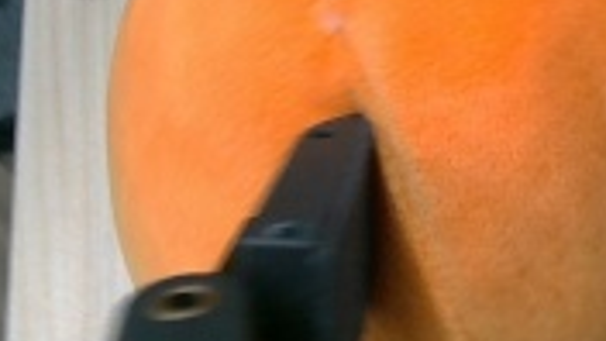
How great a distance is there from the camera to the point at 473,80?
0.087m

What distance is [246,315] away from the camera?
0.069 meters

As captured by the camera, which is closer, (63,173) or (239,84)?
(239,84)

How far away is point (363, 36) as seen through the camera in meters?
0.092

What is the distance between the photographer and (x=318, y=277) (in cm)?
7.0

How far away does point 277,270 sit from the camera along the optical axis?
2.79 inches

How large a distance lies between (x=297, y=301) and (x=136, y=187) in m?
0.044

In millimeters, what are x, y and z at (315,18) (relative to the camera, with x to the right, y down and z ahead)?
(2, -19, 95)

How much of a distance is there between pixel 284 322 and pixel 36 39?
21.3 centimetres

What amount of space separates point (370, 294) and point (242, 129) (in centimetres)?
2.6

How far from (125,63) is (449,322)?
0.064m

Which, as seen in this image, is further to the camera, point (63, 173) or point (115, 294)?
point (63, 173)

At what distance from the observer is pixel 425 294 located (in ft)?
0.281

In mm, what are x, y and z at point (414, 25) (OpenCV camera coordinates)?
(14, -18, 90)

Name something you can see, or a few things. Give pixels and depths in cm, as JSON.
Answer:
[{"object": "orange ball", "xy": [466, 29], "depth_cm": 8.9}]

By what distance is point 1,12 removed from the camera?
4.281ft

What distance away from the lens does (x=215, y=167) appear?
0.099 m

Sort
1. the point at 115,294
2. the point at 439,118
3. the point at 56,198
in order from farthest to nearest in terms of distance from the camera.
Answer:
the point at 56,198, the point at 115,294, the point at 439,118
